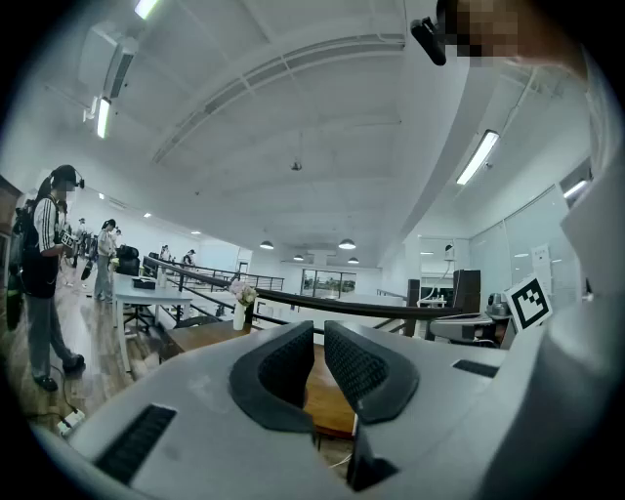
closer to viewer the spot at (259,219) vs the spot at (410,250): spot at (410,250)
closer to viewer the spot at (327,156) vs the spot at (305,196): spot at (327,156)
closer to viewer the spot at (414,258) vs the spot at (381,117): spot at (381,117)
range to the spot at (305,197) (m): 4.08
